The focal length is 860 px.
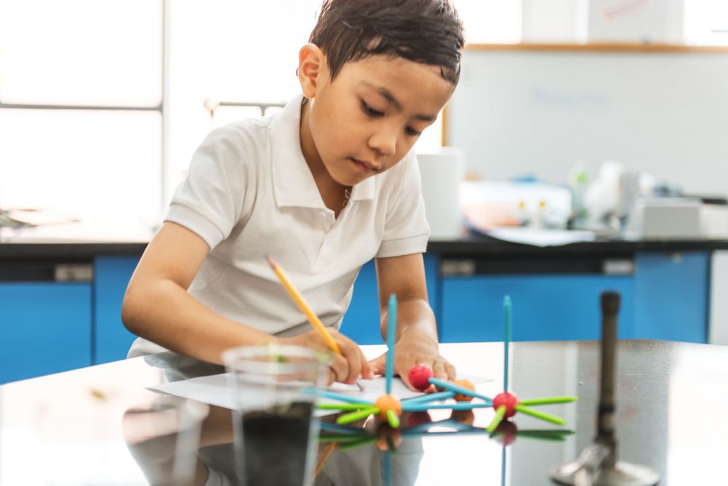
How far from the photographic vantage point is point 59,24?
3.34m

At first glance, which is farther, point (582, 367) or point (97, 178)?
point (97, 178)

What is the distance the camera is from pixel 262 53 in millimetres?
3426

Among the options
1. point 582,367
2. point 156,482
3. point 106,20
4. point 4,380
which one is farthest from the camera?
point 106,20

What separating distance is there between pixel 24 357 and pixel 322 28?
53.6 inches

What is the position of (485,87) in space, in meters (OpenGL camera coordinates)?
(0.48, 0.61, -3.40)

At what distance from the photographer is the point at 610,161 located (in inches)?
138

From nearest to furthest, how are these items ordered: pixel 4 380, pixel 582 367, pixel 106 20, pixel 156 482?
1. pixel 156 482
2. pixel 582 367
3. pixel 4 380
4. pixel 106 20

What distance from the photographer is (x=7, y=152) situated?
3.34 meters

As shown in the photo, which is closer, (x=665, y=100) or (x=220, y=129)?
(x=220, y=129)

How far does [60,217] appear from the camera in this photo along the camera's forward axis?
2.67 metres

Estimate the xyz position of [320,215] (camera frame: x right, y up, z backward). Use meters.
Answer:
(-0.06, 0.04, -1.26)

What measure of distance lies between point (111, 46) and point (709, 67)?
7.95 ft

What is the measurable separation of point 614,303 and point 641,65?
10.3 ft

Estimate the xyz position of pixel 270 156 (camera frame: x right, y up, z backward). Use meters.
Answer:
(-0.13, 0.13, -1.24)

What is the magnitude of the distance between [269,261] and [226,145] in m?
0.58

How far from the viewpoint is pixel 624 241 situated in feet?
8.05

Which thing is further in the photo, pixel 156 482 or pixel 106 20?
pixel 106 20

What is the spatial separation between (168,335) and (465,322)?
57.9 inches

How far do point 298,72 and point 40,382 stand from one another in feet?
1.73

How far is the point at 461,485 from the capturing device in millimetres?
639

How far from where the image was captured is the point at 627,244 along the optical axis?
2.46m

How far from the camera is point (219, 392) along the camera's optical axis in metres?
0.89
